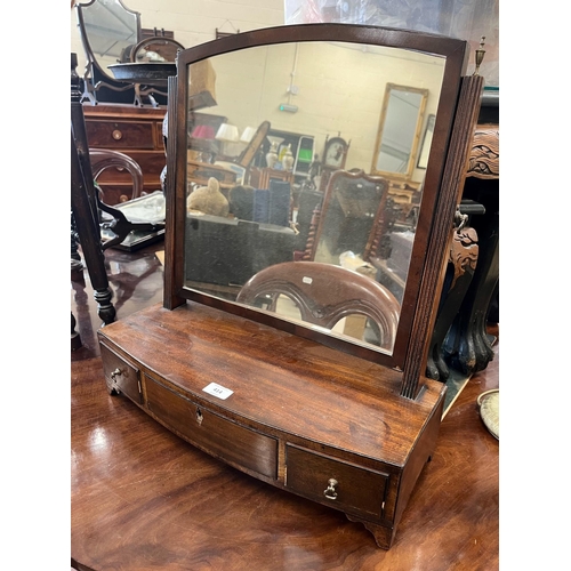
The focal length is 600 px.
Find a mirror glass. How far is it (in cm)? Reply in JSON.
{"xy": [287, 171], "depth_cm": 90.2}
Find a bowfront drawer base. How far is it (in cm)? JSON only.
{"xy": [276, 409], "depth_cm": 79.3}
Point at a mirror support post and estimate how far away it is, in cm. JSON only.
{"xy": [442, 233], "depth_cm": 76.5}
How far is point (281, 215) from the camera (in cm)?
93.6
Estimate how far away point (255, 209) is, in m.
0.960
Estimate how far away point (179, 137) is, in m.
0.969
